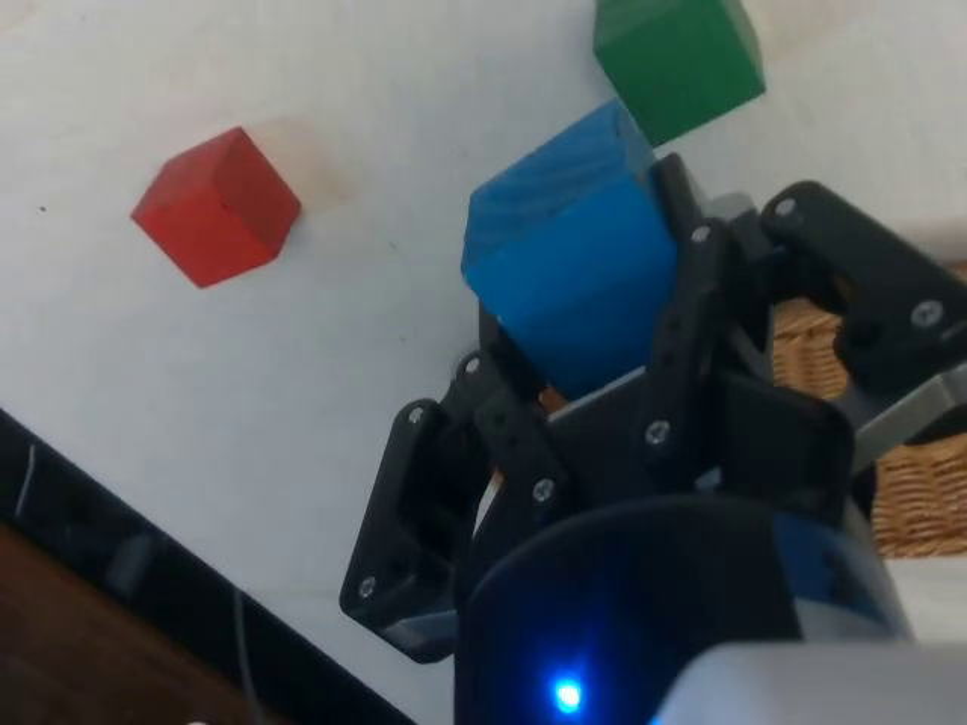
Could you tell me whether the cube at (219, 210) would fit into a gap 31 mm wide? No
